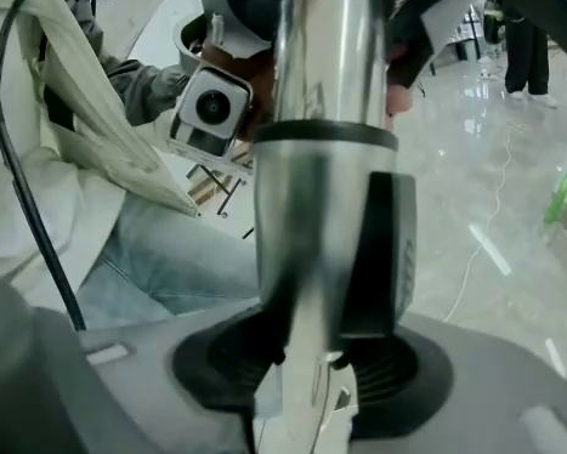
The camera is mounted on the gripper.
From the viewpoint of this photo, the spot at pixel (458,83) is 97 centimetres away.
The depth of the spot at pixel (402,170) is 85 centimetres.
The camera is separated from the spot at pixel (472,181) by 55 centimetres.
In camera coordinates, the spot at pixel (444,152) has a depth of 72 centimetres.
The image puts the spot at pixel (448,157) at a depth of 70 centimetres.
